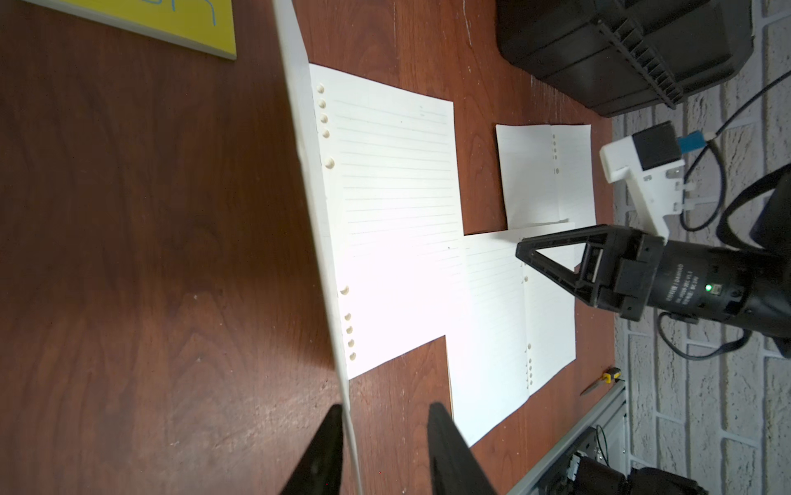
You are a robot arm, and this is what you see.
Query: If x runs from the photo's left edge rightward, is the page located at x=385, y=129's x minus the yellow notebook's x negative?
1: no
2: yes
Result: 1
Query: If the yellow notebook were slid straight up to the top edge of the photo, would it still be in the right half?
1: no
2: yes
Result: 1
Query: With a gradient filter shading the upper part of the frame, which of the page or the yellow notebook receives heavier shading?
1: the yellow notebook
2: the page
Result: 1
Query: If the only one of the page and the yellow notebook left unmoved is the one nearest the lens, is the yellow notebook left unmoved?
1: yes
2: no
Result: 1
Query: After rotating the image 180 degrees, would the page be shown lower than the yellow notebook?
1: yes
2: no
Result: 2
